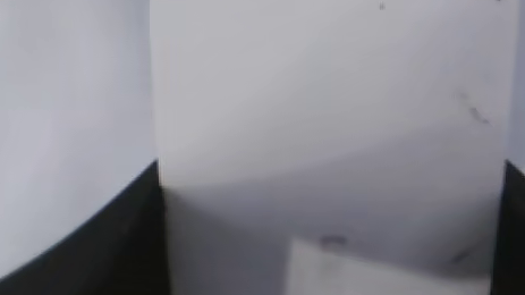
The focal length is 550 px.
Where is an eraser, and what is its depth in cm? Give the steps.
Pixel: (331, 70)
Edge pixels: (155, 138), (507, 138)
Span in the image = 507 - 155 = 352 px
True span: about 6.1 cm
Distance = focal length * true span / span in the image = 550 * 6.1 / 352 = 9.5 cm
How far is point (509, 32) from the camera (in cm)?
9.4
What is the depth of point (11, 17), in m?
0.21
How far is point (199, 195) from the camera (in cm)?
10.0
